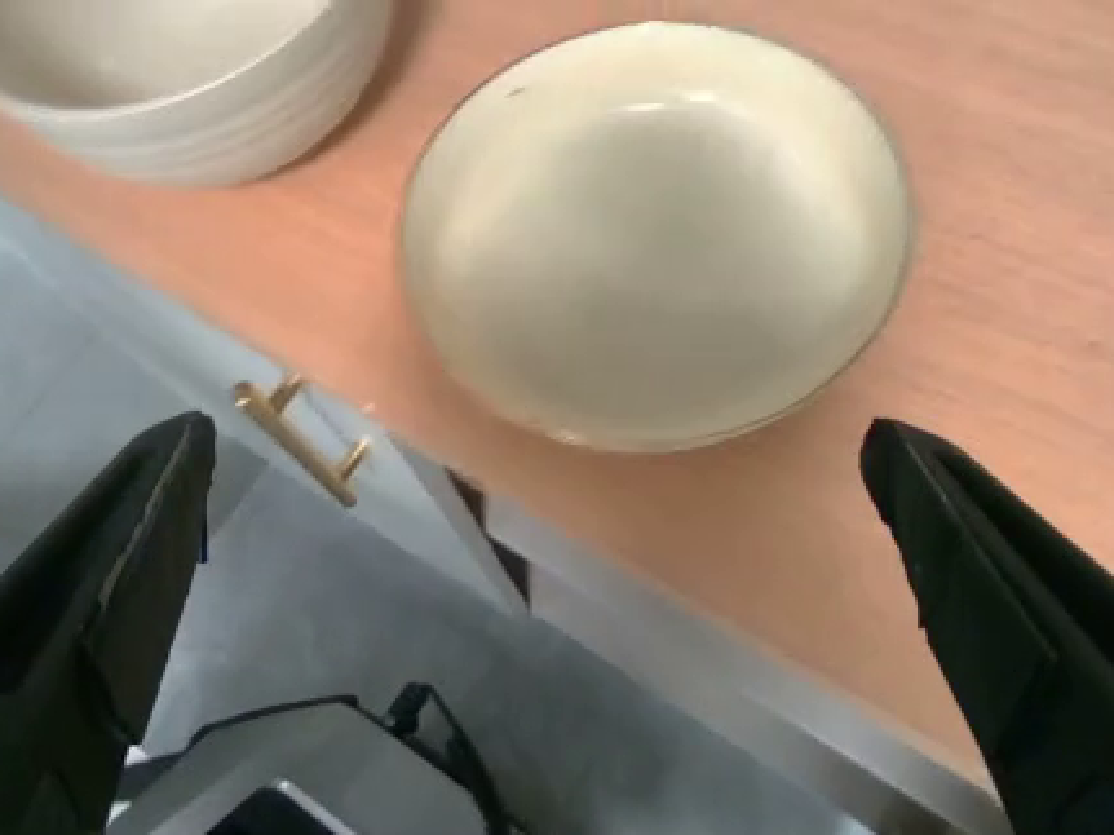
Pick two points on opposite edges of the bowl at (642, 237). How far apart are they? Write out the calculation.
True span ≈ 14.5 cm
Edges: (401, 237), (911, 237)
Span in the image = 911 - 401 = 510 px
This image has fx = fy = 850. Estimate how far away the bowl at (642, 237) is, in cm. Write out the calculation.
Depth = focal length · true span / span in the image = 850 · 14.5 / 510 = 24.2 cm
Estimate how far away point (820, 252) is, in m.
0.253
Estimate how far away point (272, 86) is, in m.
0.238
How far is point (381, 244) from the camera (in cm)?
27.1
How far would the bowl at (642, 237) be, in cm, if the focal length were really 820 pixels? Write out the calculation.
Depth = focal length · true span / span in the image = 820 · 14.5 / 510 = 23.3 cm
